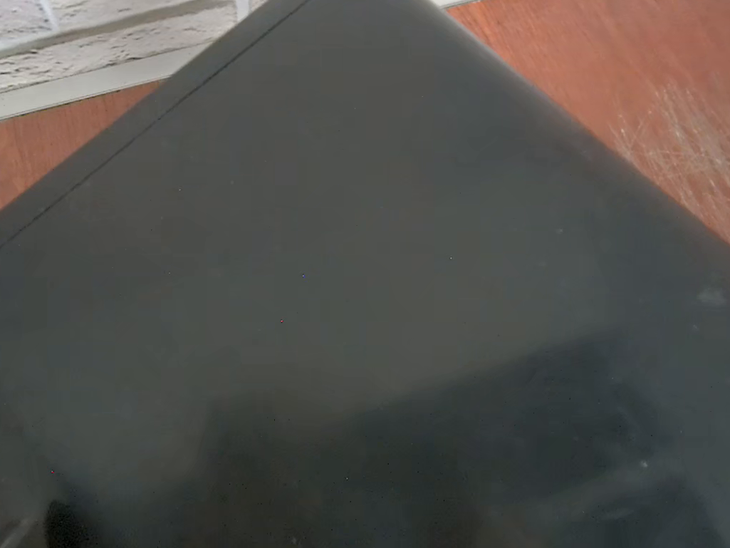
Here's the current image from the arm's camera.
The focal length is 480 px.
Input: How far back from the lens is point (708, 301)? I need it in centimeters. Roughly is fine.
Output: Around 13 cm.
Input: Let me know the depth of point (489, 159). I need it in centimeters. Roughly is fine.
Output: Around 14 cm.
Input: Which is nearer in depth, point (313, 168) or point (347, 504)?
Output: Point (347, 504).
